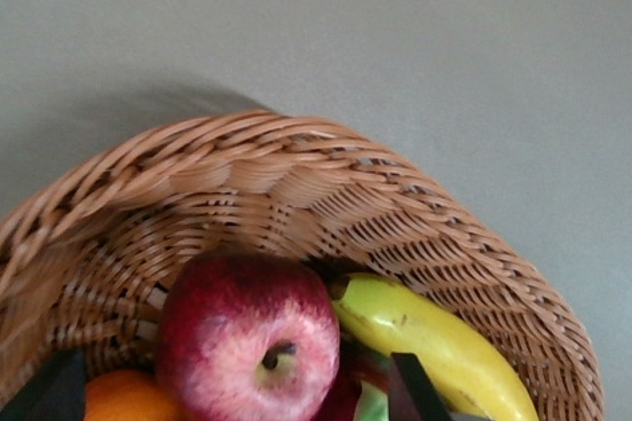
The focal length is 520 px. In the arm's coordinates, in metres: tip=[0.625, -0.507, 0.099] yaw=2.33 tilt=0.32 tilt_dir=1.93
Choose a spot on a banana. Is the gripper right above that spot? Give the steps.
Banana: pixel (381, 313)
Where the gripper would land: (228, 364)
Gap right in the picture ≈ 0.085 m
Gap up in the picture ≈ -0.018 m (measured in the arm's xy plane; from this camera angle, the point appears above the landing spot)
Picture right, in the arm's axes = (cos(yaw), sin(yaw)) = (cos(2.33), sin(2.33)) = (-0.688, 0.725)
Picture up, in the arm's axes = (-sin(yaw), cos(yaw)) = (-0.725, -0.688)
Move = gap right × picture right + gap up × picture up = 0.085 × (-0.688, 0.725) + (-0.018) × (-0.725, -0.688) = (-0.045, 0.074) m
Goal = tip + move = (0.625, -0.507) + (-0.045, 0.074) = (0.580, -0.433) m
Distance to move = √((-0.045)² + 0.074²) = 0.087 m
Lined up (within 0.02 m)? 0.087 ≥ 0.02, so no
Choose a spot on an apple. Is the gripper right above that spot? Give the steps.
Apple: pixel (247, 328)
Where the gripper would land: (228, 364)
Gap right in the picture ≈ 0.007 m
Gap up in the picture ≈ 0.012 m
Picture right, in the arm's axes = (cos(yaw), sin(yaw)) = (cos(2.33), sin(2.33)) = (-0.688, 0.725)
Picture up, in the arm's axes = (-sin(yaw), cos(yaw)) = (-0.725, -0.688)
Move = gap right × picture right + gap up × picture up = 0.007 × (-0.688, 0.725) + 0.012 × (-0.725, -0.688) = (-0.014, -0.003) m
Goal = tip + move = (0.625, -0.507) + (-0.014, -0.003) = (0.611, -0.510) m
Distance to move = √((-0.014)² + (-0.003)²) = 0.014 m
Lined up (within 0.02 m)? 0.014 < 0.02, so yes
